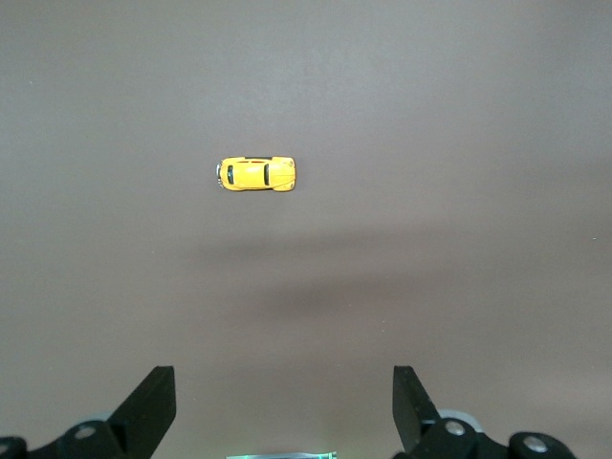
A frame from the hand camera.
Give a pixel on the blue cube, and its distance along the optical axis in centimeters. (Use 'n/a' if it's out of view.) n/a
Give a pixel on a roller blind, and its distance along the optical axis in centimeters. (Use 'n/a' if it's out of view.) n/a
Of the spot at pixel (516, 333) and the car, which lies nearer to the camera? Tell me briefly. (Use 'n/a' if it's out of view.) The car, I think.
